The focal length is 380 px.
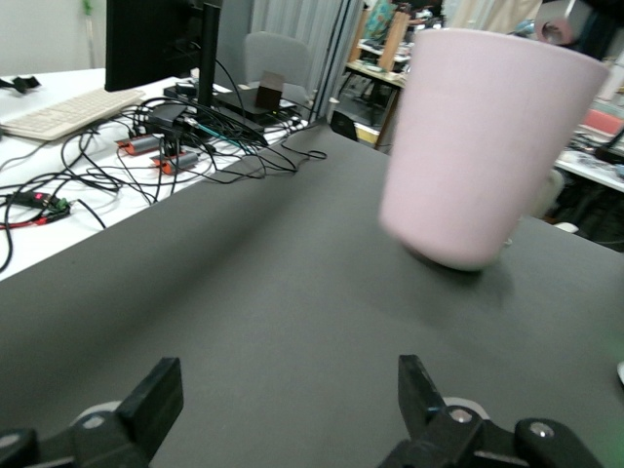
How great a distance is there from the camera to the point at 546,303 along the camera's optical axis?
2.735ft

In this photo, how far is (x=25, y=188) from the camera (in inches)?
27.11

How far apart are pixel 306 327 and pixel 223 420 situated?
19.4 cm

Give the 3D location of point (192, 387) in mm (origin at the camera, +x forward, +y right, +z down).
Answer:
(466, -152, 185)

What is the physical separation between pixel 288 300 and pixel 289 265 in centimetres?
9.1

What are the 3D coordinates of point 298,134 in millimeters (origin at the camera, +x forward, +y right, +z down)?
(1266, -54, -349)

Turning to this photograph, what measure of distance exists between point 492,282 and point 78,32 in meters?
2.463

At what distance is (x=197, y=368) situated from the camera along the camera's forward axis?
48.8cm

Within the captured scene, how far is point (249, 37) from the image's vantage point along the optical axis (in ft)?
6.673

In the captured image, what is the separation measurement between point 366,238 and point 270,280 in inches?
11.09

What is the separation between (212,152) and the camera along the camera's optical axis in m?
0.967

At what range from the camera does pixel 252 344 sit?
21.34 inches

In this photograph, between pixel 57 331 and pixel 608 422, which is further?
pixel 608 422

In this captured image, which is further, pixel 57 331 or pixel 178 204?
pixel 178 204

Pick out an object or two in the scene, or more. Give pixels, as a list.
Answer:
- cup (483, 146)

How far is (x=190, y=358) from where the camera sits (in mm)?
497

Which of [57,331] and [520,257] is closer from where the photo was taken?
[57,331]

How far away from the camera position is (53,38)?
1992 mm
